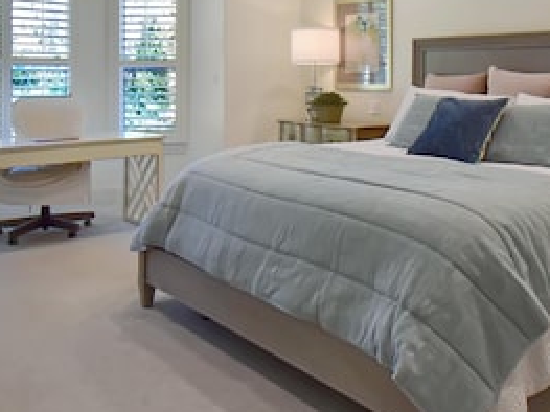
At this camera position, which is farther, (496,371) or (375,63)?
(375,63)

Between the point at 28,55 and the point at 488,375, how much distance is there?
219 inches

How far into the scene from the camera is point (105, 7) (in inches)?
255

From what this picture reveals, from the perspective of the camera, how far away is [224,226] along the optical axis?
2835mm

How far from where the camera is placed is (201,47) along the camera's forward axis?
20.0 feet

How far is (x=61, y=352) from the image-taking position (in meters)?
3.06

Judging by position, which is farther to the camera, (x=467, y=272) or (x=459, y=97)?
(x=459, y=97)

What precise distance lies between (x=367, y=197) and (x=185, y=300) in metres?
1.27

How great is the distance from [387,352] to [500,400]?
0.35m

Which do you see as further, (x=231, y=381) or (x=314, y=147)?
(x=314, y=147)

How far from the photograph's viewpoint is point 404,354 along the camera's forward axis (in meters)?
1.81

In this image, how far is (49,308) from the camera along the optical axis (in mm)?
3650

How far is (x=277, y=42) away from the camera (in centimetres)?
593

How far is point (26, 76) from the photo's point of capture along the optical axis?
6.23 metres

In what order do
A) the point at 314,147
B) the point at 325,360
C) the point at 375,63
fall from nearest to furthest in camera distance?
the point at 325,360 → the point at 314,147 → the point at 375,63

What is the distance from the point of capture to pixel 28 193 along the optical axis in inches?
200

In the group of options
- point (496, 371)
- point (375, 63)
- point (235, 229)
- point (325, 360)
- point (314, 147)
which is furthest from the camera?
point (375, 63)

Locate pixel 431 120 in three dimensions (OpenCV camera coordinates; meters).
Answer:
(0.86, -0.47, 3.40)

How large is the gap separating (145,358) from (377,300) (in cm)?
130

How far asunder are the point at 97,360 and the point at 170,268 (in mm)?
555

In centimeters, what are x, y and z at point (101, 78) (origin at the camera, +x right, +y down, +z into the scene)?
(-162, -126, 655)

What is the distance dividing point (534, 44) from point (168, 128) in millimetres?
3842

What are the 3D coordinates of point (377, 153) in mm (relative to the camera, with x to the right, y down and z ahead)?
(559, -283, 3390)
